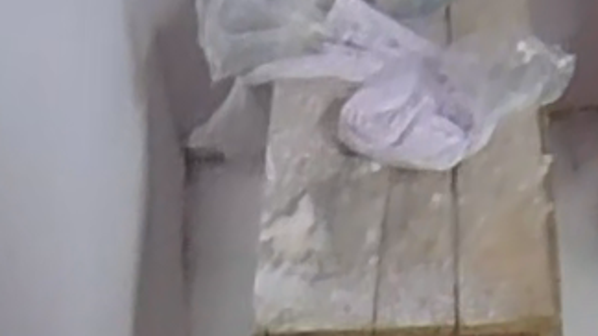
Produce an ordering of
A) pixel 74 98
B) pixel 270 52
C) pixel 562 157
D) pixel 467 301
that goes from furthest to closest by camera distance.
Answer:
pixel 562 157 → pixel 74 98 → pixel 270 52 → pixel 467 301

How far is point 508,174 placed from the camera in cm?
112.0

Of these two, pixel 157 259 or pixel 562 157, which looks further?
pixel 562 157

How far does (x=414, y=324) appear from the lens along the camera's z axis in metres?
1.042

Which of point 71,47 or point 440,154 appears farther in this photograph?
point 71,47

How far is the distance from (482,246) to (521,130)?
12.3 cm

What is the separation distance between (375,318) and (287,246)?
110 millimetres

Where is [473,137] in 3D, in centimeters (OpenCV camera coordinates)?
(16.4, -2.9, 113.4)

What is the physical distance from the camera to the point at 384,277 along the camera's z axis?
107.0cm

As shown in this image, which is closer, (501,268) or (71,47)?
(501,268)

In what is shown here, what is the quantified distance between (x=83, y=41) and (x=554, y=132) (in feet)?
2.292

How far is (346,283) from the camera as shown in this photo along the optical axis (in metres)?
1.065

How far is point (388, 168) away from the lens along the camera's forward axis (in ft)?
3.700

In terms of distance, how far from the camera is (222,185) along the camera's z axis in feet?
4.758

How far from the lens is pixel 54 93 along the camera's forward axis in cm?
134.3

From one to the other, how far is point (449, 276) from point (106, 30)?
48.2cm

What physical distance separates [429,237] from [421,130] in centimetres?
11.0

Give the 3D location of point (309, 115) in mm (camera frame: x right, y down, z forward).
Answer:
(10, -51, 1181)

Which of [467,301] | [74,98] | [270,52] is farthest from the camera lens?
[74,98]

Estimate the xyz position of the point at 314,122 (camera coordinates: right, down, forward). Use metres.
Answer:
(0.015, -0.043, 1.172)

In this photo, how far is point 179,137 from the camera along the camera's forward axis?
140.6 cm

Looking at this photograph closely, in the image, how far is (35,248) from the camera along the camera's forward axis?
1.393 m

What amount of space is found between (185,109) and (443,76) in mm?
330
